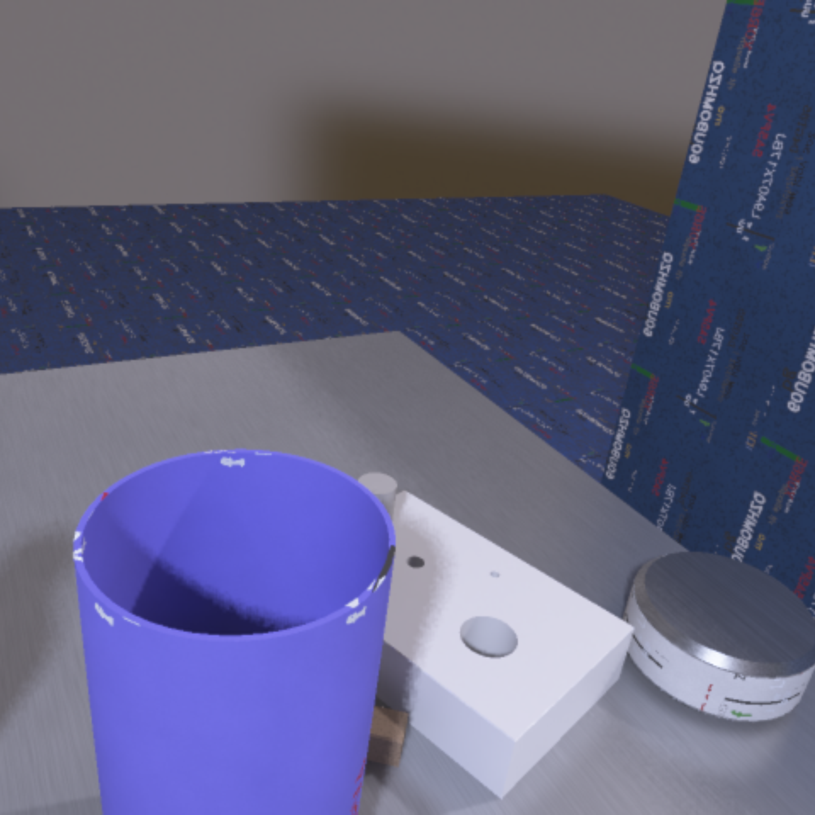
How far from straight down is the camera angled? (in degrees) 63°
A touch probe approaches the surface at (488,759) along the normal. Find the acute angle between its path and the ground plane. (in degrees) 0°
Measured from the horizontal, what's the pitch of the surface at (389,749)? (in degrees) 89°
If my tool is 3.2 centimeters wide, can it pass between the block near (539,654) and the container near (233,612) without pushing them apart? yep
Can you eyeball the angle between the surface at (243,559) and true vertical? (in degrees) 1°
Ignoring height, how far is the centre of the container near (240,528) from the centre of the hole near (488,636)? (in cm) 12.9 centimeters
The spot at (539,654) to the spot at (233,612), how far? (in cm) 13.8 centimeters
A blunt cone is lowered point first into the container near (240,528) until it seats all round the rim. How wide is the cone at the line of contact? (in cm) 7.9 centimeters
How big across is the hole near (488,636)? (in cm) 2.5 centimeters
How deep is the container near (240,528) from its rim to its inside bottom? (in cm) 13.7 centimeters
